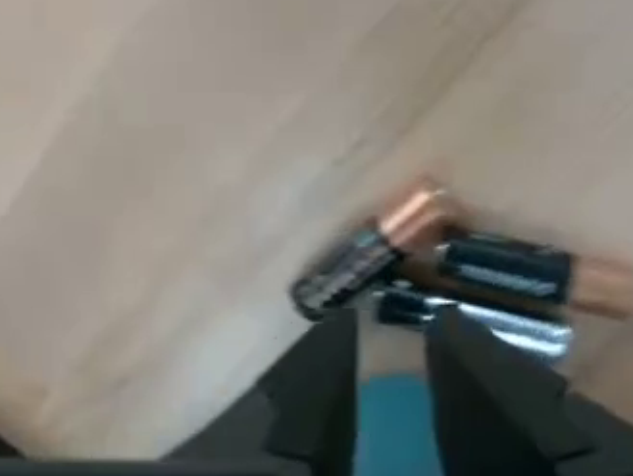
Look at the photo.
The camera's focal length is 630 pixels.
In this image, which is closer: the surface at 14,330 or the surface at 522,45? the surface at 522,45
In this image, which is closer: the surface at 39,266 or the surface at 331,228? the surface at 331,228
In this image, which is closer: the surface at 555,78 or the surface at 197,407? the surface at 555,78
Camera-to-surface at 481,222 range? 16.0 centimetres
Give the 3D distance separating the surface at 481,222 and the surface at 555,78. 4.0 centimetres
